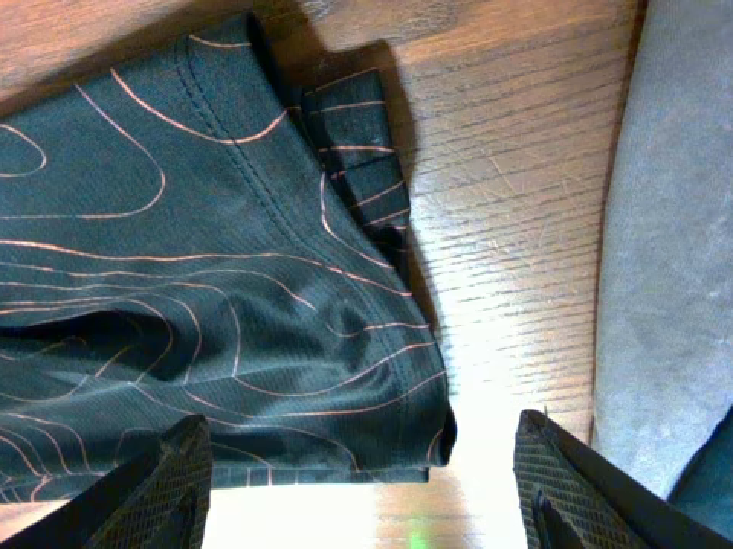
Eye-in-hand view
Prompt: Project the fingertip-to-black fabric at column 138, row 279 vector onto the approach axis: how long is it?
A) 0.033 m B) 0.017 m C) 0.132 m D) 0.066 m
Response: D)

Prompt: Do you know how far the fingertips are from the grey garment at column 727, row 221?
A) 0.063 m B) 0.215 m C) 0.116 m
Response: C)

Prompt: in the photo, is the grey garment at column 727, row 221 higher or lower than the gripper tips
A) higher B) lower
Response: A)

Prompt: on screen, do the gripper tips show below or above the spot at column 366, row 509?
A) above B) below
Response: A)

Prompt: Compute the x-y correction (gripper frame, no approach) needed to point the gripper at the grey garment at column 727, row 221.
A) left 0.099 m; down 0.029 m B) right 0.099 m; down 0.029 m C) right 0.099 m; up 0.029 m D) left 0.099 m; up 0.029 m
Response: C)

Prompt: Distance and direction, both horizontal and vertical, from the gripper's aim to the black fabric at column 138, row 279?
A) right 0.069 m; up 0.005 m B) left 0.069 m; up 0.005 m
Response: B)

